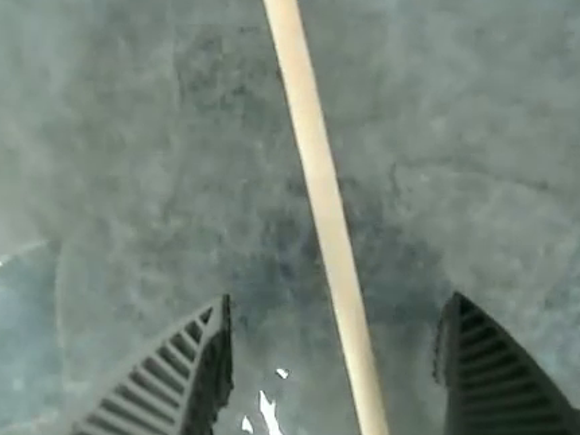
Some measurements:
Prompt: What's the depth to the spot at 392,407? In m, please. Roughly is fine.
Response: Roughly 0.13 m from the viewpoint.

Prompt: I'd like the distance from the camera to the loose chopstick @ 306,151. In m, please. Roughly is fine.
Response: Maybe 0.12 m.

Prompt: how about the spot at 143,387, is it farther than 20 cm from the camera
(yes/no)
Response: No

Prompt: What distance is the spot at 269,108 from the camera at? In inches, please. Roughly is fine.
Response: 5 in.

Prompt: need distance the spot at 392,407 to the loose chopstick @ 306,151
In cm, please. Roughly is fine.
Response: Approximately 6 cm.

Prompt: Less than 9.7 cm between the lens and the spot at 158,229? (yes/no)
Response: No

